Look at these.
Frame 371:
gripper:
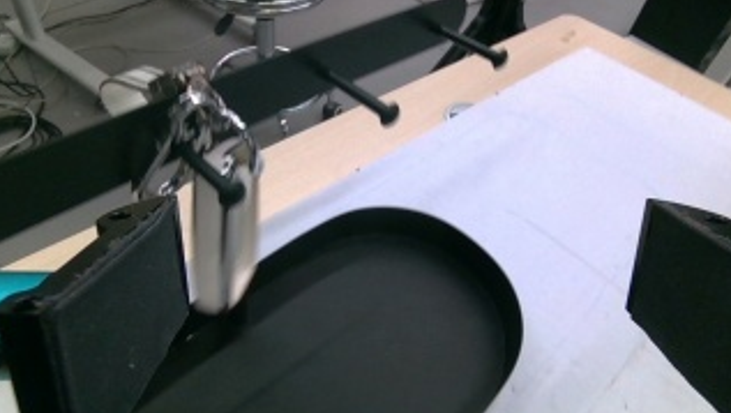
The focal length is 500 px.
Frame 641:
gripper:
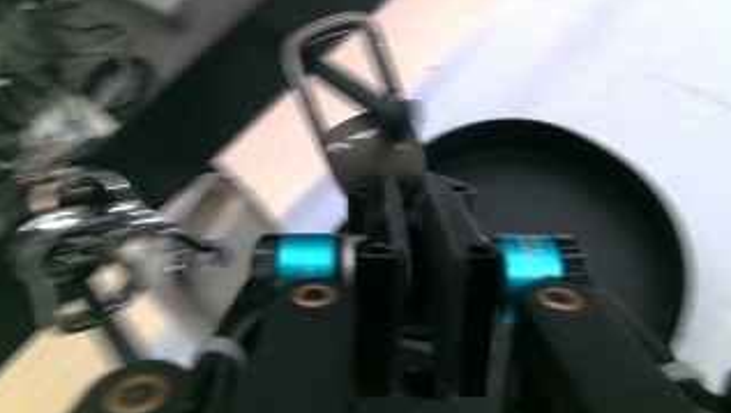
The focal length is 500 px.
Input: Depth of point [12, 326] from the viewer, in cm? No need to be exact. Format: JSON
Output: {"result_cm": 10}
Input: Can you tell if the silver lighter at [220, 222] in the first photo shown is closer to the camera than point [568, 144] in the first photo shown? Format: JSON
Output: {"result": true}
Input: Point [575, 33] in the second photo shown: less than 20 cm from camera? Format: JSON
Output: {"result": false}
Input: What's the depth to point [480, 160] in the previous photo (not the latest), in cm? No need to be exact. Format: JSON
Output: {"result_cm": 46}
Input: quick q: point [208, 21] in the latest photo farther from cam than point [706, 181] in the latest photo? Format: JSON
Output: {"result": true}
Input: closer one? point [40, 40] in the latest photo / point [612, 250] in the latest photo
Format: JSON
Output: {"result": "point [612, 250] in the latest photo"}
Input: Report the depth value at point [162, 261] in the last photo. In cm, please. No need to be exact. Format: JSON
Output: {"result_cm": 11}
